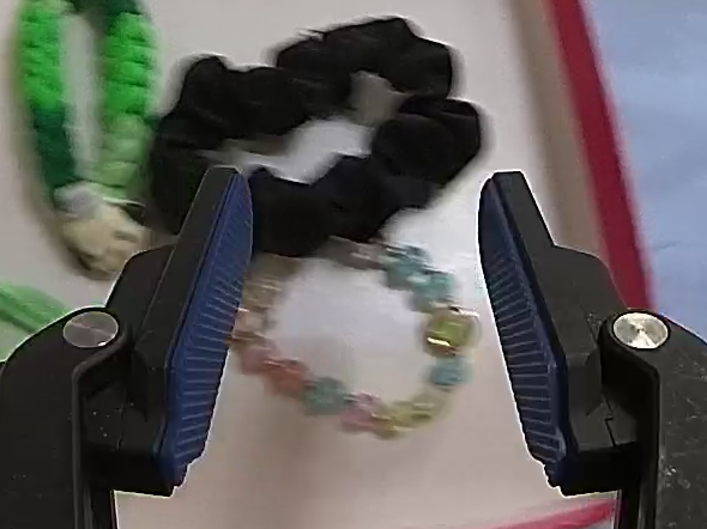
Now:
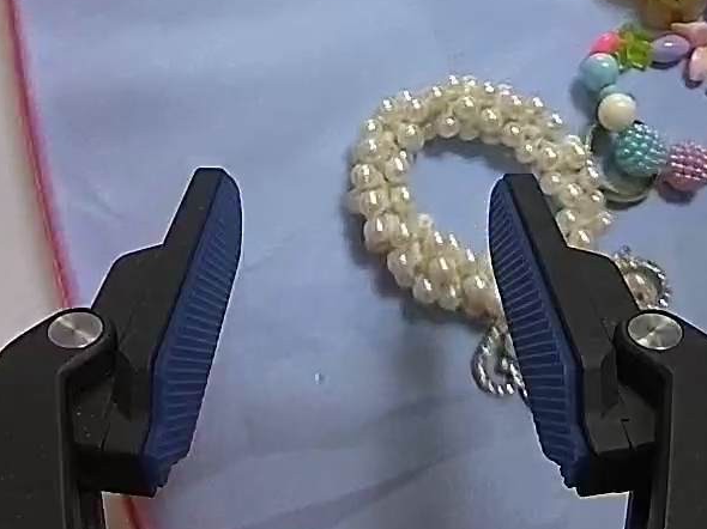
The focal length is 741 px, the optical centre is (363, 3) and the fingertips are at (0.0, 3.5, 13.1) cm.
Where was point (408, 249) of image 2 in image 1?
out of view
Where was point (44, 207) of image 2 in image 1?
[613, 176]
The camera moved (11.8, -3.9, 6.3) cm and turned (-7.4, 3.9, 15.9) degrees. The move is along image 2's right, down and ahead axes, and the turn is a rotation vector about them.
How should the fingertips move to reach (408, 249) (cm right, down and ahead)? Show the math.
In image 1: out of view, so can't triangulate
Depth: about 15.1 cm
Right of the camera: about 0.9 cm
Down from the camera: about 5.2 cm
Offset = (right, down, depth) - fingertips = (0.9, 5.2, 15.1) - (0.0, 3.5, 13.1) = (0.9, 1.7, 2.0) cm
Between the fingers? no
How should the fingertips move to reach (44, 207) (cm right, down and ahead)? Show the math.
In image 1: (613, 176)
Lens distortion: too large to triangulate
Depth: about 13.8 cm
Right of the camera: about -6.5 cm
Down from the camera: about 4.2 cm
Offset = (right, down, depth) - fingertips = (-6.5, 4.2, 13.8) - (0.0, 3.5, 13.1) = (-6.5, 0.7, 0.7) cm
Between the fingers? no
